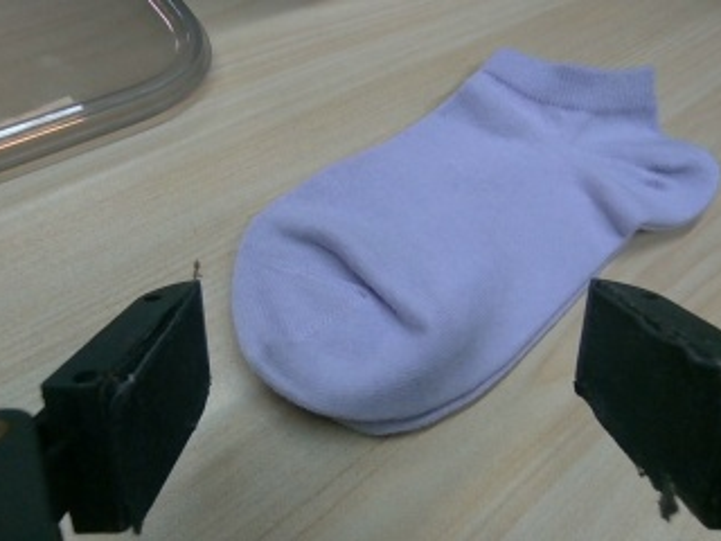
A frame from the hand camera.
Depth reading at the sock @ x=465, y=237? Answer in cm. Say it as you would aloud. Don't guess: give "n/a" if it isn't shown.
Sixteen centimetres.
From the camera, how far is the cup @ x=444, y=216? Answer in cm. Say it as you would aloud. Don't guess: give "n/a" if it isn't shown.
n/a
